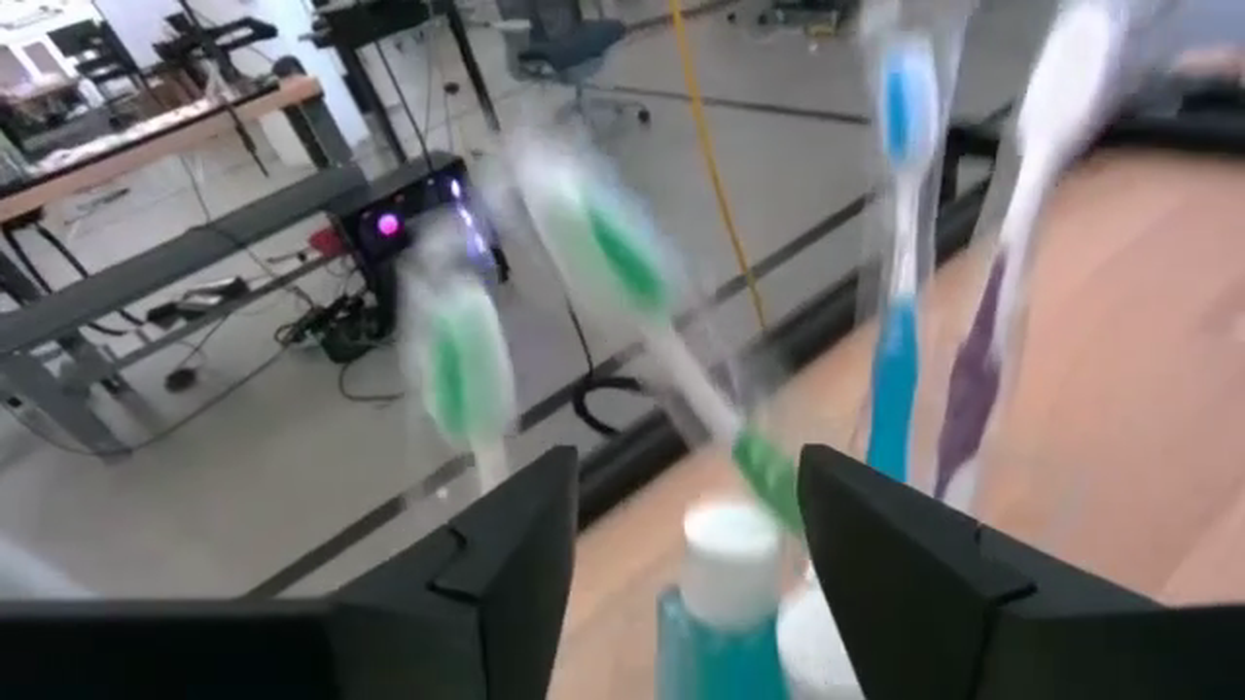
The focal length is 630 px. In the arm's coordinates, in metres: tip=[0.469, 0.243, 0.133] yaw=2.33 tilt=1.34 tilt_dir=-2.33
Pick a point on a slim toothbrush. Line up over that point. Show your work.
Slim toothbrush: at (1078, 59)
Where the gripper would land: (724, 623)
Offset right in the image ≈ 0.109 m
Offset up in the image ≈ 0.084 m
Image right, in the arm's axes = (cos(yaw), sin(yaw)) = (cos(2.33), sin(2.33)) = (-0.688, 0.725)
Image up, in the arm's axes = (-sin(yaw), cos(yaw)) = (-0.725, -0.688)
Move = offset right * image right + offset up * image up = 0.109 * (-0.688, 0.725) + 0.084 * (-0.725, -0.688) = (-0.136, 0.021) m
New position = tip + move = (0.469, 0.243) + (-0.136, 0.021) = (0.333, 0.264) m
Distance to move = sqrt((-0.136)^2 + 0.021^2) = 0.138 m
Already lined up (within 0.02 m)? 0.138 >= 0.02, so no
